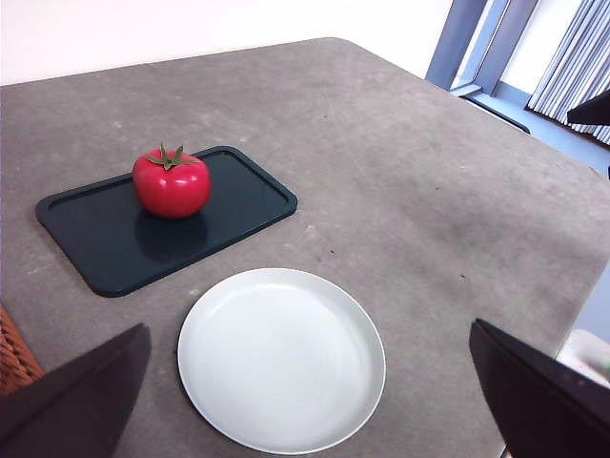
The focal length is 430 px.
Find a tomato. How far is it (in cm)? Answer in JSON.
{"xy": [172, 185], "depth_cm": 46.6}
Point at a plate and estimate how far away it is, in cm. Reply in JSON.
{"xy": [282, 360], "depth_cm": 39.8}
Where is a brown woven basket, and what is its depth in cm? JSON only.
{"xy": [20, 369], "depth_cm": 28.3}
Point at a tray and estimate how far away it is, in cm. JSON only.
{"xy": [112, 240], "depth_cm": 46.2}
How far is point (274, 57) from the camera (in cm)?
95.6
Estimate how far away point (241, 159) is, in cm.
62.1
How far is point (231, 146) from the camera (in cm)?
63.8
